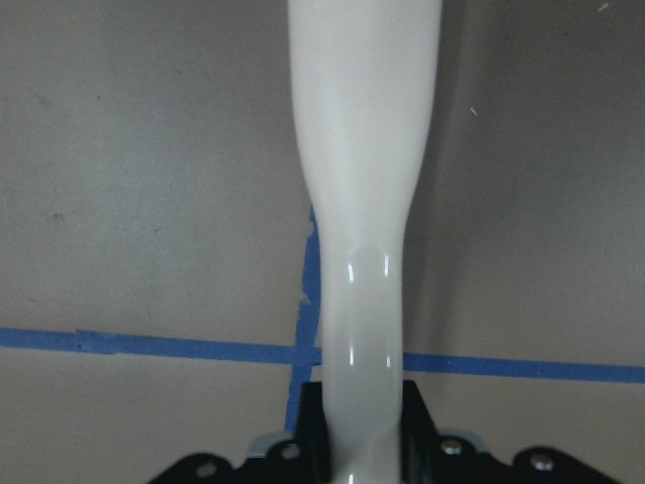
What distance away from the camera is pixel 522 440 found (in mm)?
244

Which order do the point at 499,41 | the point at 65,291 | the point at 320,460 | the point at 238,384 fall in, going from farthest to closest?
the point at 238,384 > the point at 65,291 > the point at 499,41 > the point at 320,460

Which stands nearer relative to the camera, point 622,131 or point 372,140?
point 372,140

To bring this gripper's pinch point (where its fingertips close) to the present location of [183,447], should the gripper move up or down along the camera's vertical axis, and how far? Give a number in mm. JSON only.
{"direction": "down", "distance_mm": 42}

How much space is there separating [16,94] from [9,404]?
0.141 metres

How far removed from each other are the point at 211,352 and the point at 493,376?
136 millimetres

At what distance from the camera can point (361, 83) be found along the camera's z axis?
129 mm

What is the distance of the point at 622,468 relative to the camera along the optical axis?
257 mm

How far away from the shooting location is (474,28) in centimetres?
17.4

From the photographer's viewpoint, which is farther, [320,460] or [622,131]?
[622,131]

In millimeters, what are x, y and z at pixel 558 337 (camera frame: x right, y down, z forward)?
(111, 47, 224)

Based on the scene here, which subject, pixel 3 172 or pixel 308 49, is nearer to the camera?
pixel 308 49

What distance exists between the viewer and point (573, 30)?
0.581 ft

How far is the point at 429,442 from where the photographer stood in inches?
4.58

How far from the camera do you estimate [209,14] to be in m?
0.165

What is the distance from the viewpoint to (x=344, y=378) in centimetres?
13.5

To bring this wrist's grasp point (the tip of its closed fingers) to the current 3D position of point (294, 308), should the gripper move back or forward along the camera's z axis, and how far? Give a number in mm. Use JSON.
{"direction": "forward", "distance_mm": 47}

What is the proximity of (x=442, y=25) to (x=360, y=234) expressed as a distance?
93 millimetres

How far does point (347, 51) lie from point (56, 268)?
5.86 inches

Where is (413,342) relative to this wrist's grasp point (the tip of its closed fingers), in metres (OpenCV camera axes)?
(0.029, -0.012, 0.059)

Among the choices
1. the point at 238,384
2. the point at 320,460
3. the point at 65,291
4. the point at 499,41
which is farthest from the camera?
the point at 238,384

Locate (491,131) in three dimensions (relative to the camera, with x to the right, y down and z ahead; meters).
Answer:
(0.066, -0.043, 0.188)

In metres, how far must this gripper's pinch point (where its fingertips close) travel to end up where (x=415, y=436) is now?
0.040

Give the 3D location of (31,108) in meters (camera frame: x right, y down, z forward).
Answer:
(-0.110, -0.048, 0.171)

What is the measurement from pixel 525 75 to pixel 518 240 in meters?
0.069

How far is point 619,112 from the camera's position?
18.9 cm

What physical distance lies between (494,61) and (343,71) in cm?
8.0
